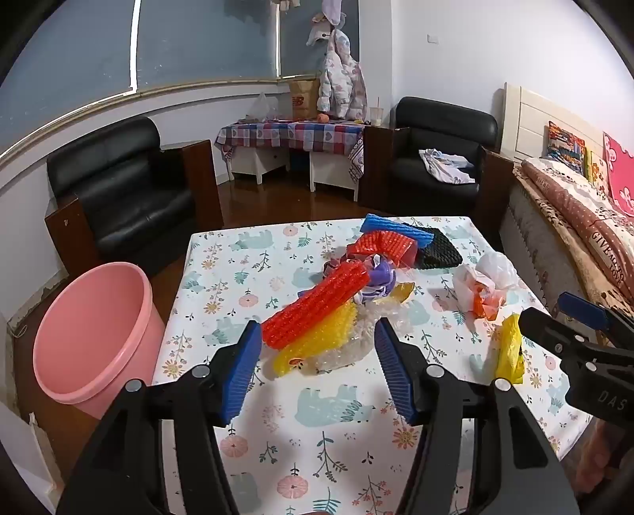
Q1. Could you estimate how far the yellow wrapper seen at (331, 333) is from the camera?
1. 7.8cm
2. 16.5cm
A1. 2

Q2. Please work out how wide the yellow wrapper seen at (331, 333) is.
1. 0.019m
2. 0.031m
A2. 1

